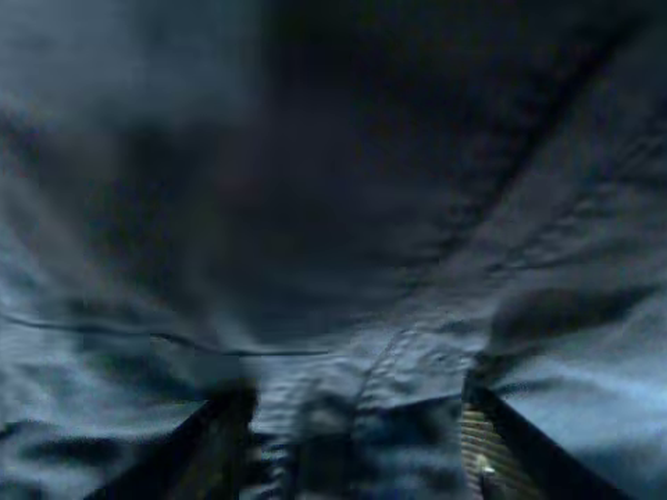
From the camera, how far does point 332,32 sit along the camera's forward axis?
0.204ft

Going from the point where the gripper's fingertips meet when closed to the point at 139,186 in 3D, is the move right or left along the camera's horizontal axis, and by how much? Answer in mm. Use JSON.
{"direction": "left", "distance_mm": 33}

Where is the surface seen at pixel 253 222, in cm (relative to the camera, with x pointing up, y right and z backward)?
(0.4, -1.3, -7.6)

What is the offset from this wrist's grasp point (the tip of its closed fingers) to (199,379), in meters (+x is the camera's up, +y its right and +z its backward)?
(0.007, -0.032, -0.001)

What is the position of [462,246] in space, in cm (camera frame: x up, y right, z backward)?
(0.1, 2.4, -8.3)

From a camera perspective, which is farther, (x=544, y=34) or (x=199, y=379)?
(x=199, y=379)

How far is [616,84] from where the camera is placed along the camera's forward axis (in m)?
0.070

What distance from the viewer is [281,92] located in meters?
0.065

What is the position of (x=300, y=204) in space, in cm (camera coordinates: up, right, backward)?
(0.7, -0.5, -7.5)

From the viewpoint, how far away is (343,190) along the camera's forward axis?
0.244 feet

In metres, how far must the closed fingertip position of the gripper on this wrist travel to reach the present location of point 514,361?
0.042

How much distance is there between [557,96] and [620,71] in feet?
0.035

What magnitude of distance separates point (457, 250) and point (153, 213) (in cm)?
5.3

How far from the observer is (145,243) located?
0.076 meters

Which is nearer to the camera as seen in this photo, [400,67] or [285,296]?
[400,67]

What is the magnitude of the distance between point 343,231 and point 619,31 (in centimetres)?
5.3

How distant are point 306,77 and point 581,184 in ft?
0.171

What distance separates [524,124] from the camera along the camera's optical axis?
0.071m

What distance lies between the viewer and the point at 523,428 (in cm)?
7.2

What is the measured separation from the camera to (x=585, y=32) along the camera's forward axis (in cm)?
6.6

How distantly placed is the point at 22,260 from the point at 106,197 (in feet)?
0.063

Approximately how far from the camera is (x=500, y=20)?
65mm
